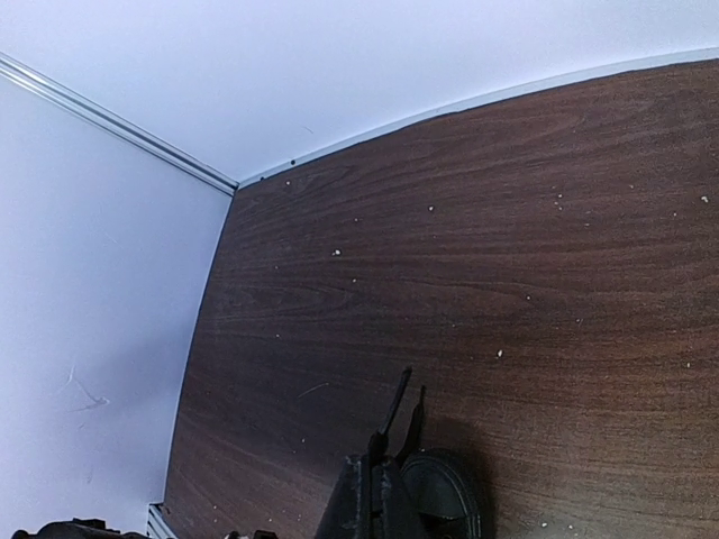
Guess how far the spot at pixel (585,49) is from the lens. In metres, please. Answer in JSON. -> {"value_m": 0.310}
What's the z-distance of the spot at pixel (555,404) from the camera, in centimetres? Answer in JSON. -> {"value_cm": 26.1}
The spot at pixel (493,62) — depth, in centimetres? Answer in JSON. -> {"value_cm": 36.9}
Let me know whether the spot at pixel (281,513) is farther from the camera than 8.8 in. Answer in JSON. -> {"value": true}
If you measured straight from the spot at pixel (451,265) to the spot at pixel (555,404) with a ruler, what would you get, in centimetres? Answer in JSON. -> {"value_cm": 16.9}
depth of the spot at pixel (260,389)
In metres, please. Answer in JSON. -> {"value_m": 0.494}
